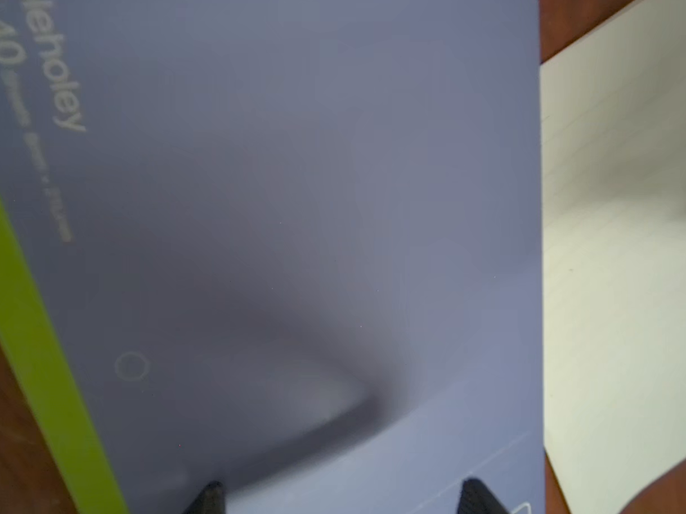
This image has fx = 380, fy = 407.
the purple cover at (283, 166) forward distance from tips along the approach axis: 34 millimeters
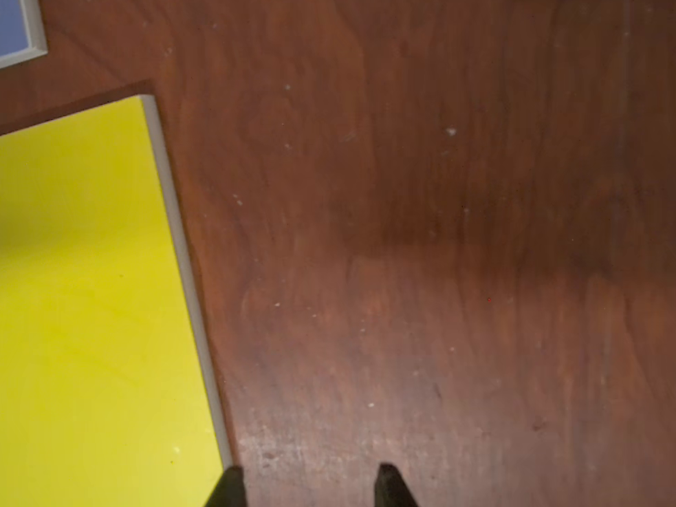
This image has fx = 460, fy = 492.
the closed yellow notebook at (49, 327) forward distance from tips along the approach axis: 75 millimeters
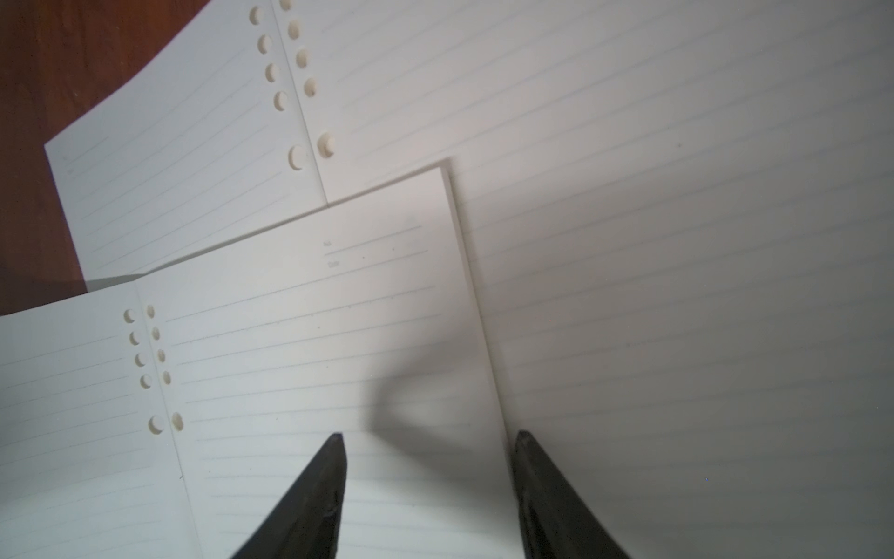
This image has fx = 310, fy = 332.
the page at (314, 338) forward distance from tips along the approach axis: 29 millimeters
